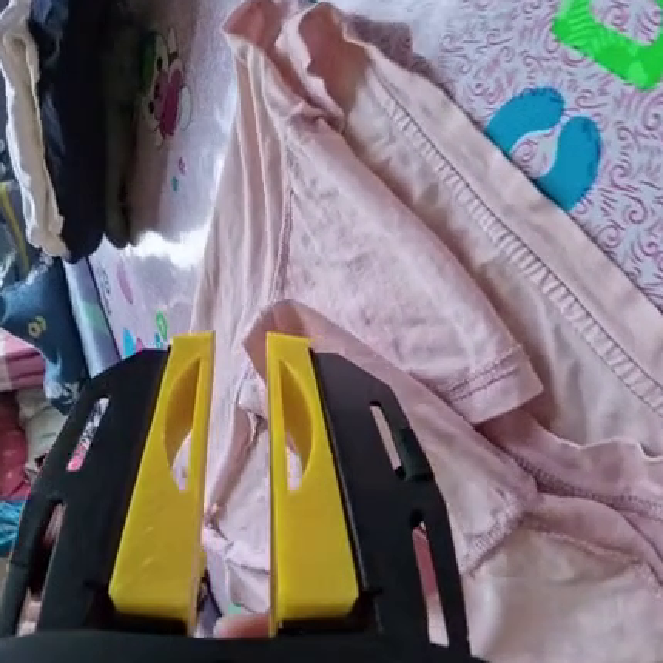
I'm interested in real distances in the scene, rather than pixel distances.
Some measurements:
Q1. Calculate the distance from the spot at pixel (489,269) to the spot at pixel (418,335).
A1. ~44 mm

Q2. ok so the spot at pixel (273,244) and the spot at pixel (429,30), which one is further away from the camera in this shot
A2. The spot at pixel (273,244) is further.

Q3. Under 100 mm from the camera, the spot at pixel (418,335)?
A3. No

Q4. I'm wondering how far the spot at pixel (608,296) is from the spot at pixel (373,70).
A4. About 126 mm apart.

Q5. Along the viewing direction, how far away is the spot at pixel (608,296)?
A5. Roughly 126 mm.

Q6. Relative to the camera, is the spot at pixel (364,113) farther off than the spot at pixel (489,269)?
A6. Yes

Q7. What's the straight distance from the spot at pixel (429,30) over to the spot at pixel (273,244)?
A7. Straight line: 150 mm.

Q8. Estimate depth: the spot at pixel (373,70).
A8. I'd estimate 169 mm.

